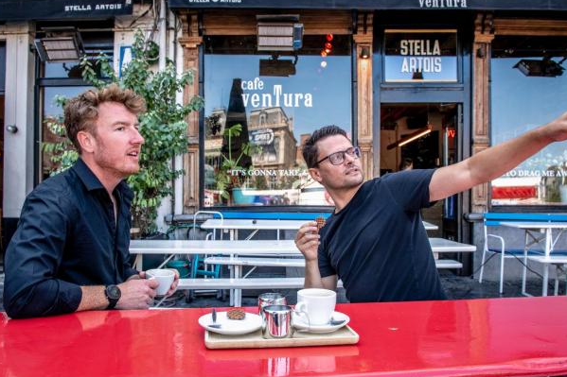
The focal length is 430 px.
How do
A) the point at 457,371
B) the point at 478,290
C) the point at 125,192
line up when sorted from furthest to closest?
the point at 478,290 → the point at 125,192 → the point at 457,371

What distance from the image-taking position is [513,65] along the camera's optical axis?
676cm

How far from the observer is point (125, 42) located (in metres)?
6.88

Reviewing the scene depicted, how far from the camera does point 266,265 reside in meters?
4.64

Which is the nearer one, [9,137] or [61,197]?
[61,197]

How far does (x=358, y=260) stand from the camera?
1.96 m

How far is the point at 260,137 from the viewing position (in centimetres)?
689

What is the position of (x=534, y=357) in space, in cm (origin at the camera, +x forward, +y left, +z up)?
(114, -67, -46)

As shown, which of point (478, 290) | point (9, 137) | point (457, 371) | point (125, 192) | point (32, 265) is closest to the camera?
point (457, 371)

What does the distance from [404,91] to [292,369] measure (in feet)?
20.6

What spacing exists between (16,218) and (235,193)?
3.41 meters

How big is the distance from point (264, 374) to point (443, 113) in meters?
7.23

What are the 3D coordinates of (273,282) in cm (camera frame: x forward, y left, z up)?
(418, 10, -91)

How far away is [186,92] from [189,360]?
19.7ft

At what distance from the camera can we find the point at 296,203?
682 centimetres

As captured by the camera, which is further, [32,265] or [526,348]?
[32,265]

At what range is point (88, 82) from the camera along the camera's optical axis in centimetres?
675

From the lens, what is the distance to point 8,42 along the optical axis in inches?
275

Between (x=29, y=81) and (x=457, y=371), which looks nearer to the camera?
(x=457, y=371)

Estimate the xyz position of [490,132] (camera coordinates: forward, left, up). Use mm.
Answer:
(6677, -3281, 884)

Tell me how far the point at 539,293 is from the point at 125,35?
7.20 m

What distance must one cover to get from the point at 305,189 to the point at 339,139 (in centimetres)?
463

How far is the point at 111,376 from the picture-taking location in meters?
1.03
